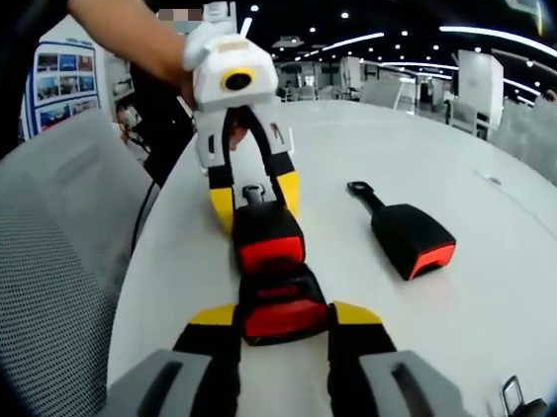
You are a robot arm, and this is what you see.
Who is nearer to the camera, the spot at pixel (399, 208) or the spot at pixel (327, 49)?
the spot at pixel (399, 208)
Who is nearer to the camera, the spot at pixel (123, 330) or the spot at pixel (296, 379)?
the spot at pixel (296, 379)
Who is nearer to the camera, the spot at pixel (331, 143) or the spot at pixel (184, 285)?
the spot at pixel (184, 285)
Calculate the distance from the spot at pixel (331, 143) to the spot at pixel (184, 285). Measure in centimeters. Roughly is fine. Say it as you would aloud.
thirty-nine centimetres
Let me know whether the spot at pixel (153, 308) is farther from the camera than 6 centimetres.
yes
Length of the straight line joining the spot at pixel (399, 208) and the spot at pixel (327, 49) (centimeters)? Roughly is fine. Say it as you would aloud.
six hundred eighty-three centimetres
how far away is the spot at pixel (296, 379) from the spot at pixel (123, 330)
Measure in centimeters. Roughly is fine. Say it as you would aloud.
thirteen centimetres
